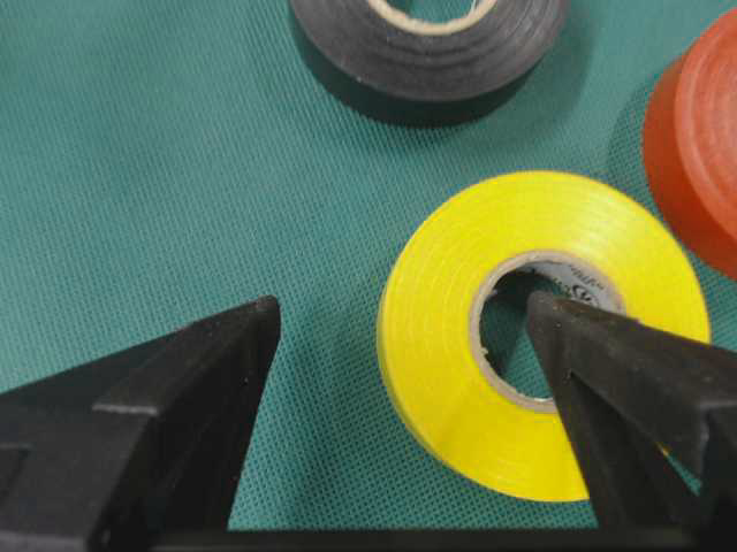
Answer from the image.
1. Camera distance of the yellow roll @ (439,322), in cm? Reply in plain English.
Close to 16.5 cm.
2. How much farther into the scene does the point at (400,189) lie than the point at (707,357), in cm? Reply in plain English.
I'd say 8.9 cm.
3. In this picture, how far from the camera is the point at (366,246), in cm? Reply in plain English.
It's about 18.7 cm away.
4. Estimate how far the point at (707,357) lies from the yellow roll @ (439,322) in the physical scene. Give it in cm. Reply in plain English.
That's roughly 7.0 cm.
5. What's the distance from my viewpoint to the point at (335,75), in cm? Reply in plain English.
Close to 18.0 cm.
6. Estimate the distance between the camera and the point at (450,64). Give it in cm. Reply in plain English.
Its depth is about 17.8 cm.
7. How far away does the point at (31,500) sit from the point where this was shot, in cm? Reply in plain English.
The depth is 6.8 cm.
